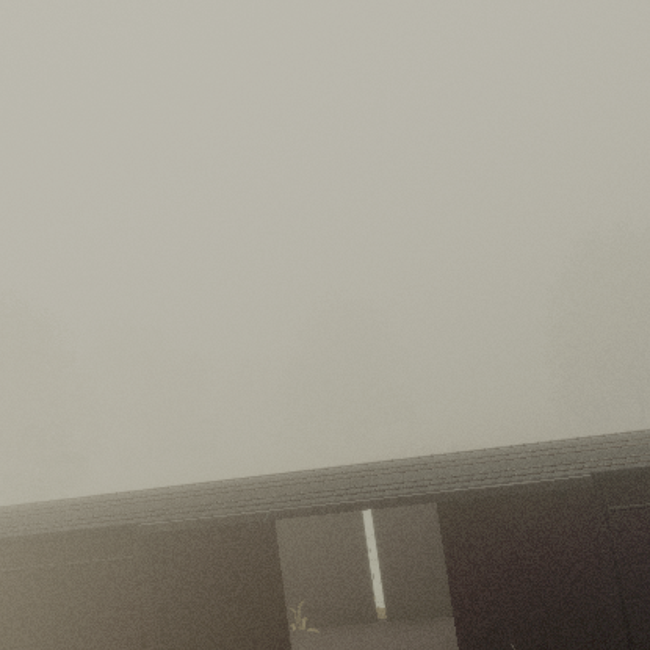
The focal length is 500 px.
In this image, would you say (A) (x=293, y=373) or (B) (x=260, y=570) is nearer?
(B) (x=260, y=570)

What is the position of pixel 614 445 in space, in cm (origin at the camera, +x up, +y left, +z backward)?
(-219, -513, -882)

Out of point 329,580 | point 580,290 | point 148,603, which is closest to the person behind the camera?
point 148,603

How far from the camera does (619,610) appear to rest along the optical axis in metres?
7.63

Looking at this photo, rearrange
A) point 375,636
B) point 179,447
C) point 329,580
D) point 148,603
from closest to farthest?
point 148,603 → point 375,636 → point 329,580 → point 179,447

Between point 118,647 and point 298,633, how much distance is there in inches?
167

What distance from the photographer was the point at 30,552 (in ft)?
29.1

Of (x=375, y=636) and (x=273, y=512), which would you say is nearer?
(x=273, y=512)

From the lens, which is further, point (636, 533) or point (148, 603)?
point (148, 603)

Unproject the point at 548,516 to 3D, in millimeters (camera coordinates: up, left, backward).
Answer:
(-3107, -3585, -7901)

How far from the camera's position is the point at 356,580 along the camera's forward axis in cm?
1133

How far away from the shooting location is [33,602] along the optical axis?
8.76m

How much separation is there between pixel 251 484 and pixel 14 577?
4.56 metres

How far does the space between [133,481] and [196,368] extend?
14.5m

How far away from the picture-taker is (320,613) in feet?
37.2
